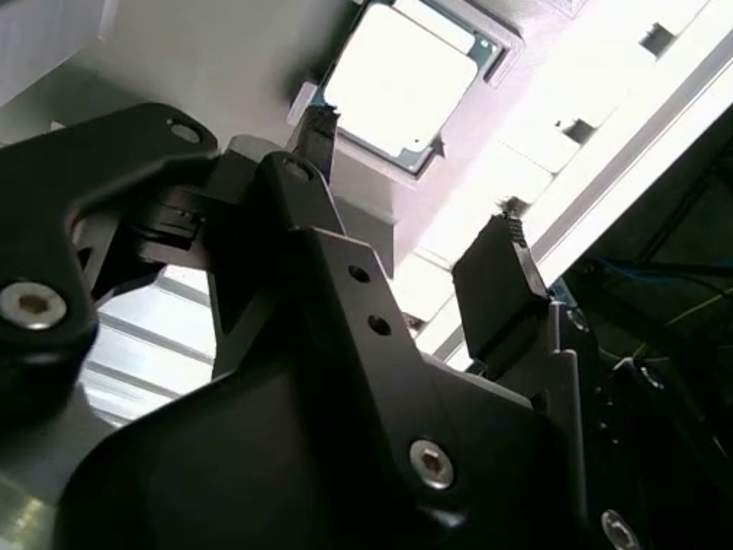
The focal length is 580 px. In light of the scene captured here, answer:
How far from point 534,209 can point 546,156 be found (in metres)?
0.025

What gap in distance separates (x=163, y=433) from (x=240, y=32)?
0.173 meters

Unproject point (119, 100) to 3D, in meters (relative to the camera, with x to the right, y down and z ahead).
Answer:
(-0.093, -0.066, 0.218)

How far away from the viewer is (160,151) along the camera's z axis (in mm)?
99

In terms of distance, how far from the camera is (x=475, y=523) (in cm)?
7.2

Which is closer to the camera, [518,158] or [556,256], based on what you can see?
[518,158]

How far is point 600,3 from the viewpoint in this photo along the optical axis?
0.654 ft

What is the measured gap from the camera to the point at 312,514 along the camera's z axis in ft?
0.210

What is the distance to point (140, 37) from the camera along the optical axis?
20.3 centimetres

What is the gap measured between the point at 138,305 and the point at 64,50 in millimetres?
142

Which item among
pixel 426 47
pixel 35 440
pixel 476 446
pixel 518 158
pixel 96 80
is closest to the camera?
pixel 35 440

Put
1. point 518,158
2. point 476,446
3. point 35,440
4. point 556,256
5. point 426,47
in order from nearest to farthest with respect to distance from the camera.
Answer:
point 35,440 → point 476,446 → point 426,47 → point 518,158 → point 556,256

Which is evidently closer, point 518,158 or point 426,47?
point 426,47

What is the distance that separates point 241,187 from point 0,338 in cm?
6.1

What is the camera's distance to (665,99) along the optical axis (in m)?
0.220

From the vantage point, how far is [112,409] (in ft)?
1.123

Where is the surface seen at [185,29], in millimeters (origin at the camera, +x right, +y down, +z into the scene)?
(-63, -85, 202)

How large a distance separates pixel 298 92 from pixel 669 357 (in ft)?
4.511

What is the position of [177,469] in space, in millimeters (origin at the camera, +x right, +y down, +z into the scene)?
(-20, 21, 60)

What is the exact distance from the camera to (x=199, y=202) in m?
0.104

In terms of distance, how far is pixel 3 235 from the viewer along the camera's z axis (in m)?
0.069

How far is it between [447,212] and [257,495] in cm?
20.2
